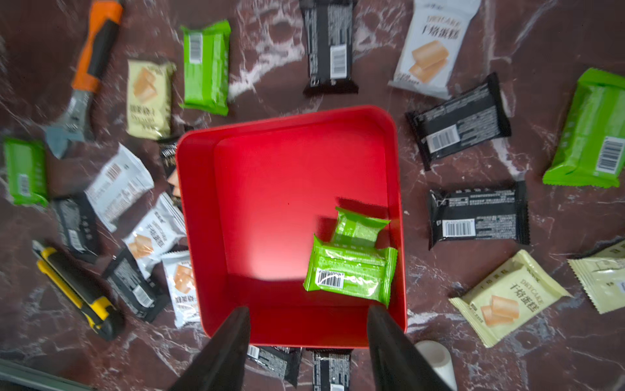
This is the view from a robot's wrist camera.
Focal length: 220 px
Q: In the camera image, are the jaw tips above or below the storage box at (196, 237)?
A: below
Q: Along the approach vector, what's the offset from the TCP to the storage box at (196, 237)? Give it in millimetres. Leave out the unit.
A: 104
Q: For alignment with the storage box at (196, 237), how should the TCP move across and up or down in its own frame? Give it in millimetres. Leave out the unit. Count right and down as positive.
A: -106, 40
